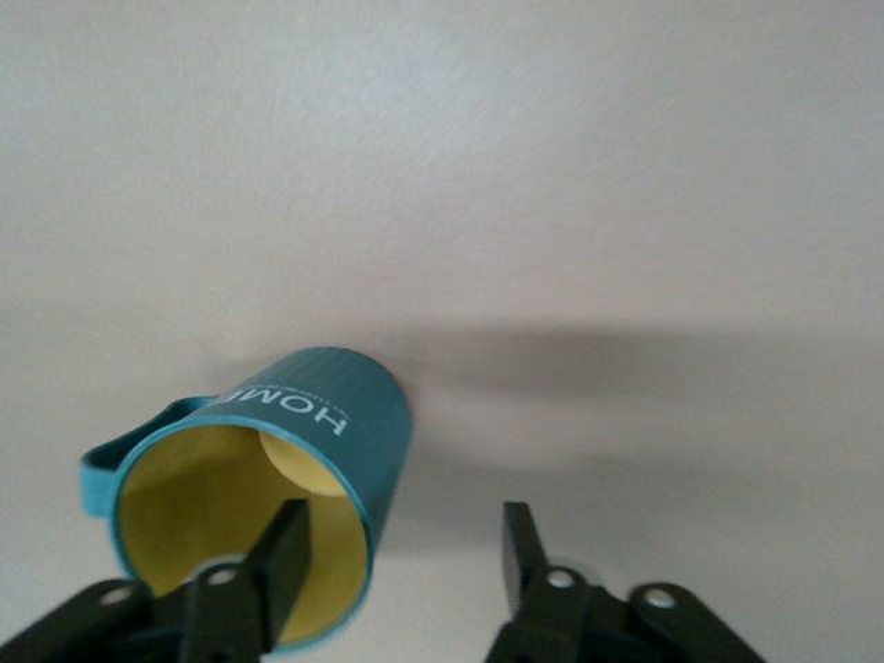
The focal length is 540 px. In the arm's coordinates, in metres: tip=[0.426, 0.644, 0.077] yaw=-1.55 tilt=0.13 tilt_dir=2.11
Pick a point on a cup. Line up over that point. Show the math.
Cup: at (188, 489)
Going straight down, the gripper lands at: (441, 430)
Error right in the picture ≈ -0.086 m
Error up in the picture ≈ -0.002 m
Picture right, in the arm's axes = (cos(yaw), sin(yaw)) = (cos(-1.55), sin(-1.55)) = (0.021, -1.000)
Picture up, in the arm's axes = (-sin(yaw), cos(yaw)) = (1.000, 0.021)
Move = error right * picture right + error up * picture up = -0.086 * (0.021, -1.000) + (-0.002) * (1.000, 0.021) = (-0.004, 0.086) m
Goal = tip + move = (0.426, 0.644) + (-0.004, 0.086) = (0.422, 0.730) m
Length of the move = sqrt((-0.004)^2 + 0.086^2) = 0.086 m
Lined up to begin with (within 0.02 m)? 0.086 >= 0.02, so no
